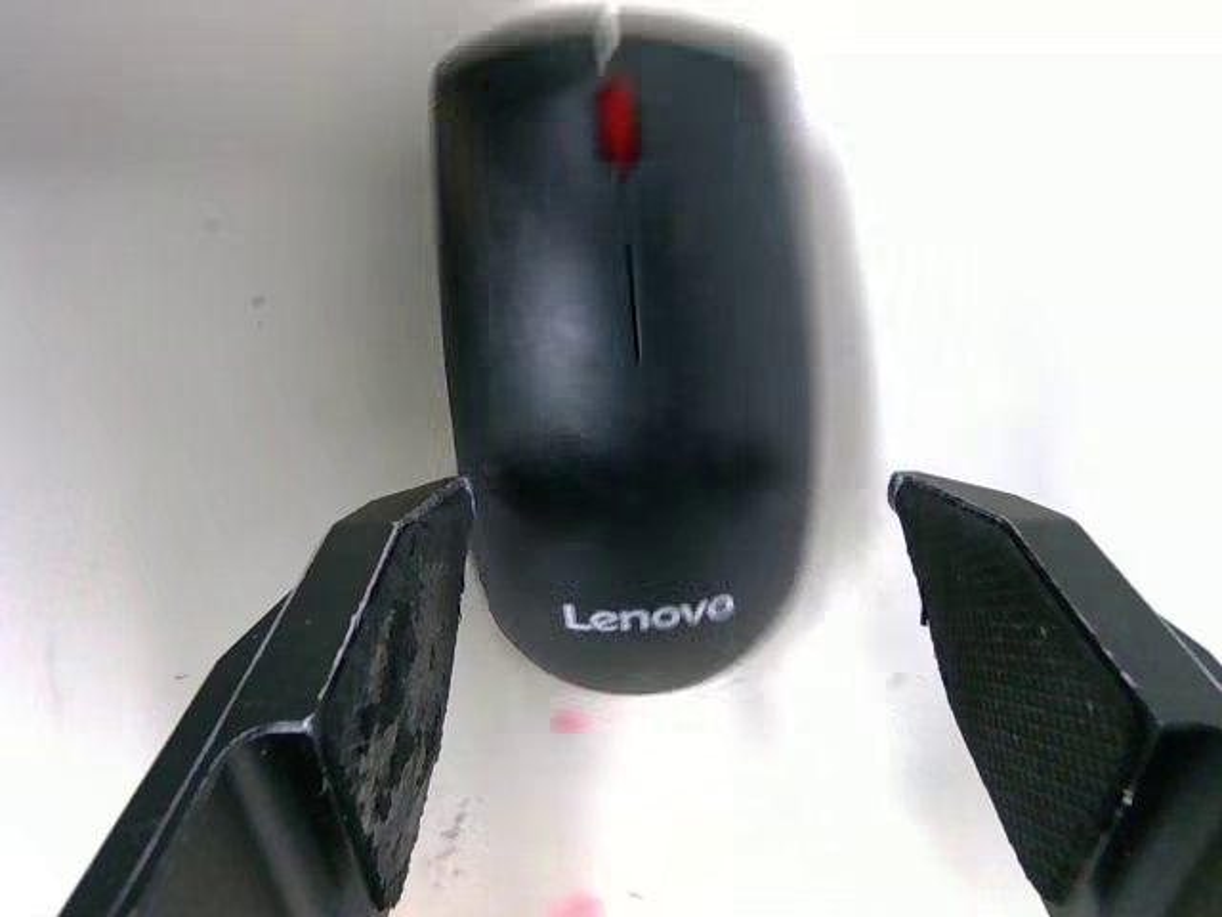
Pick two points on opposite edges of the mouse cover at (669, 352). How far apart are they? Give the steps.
Real span ≈ 6.4 cm
Edge pixels: (445, 362), (810, 346)
Span in the image = √((810 − 445)² + (362 − 346)²) = 365 px
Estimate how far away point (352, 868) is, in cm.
6.4
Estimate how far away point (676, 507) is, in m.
0.110
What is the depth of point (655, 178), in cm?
10.8
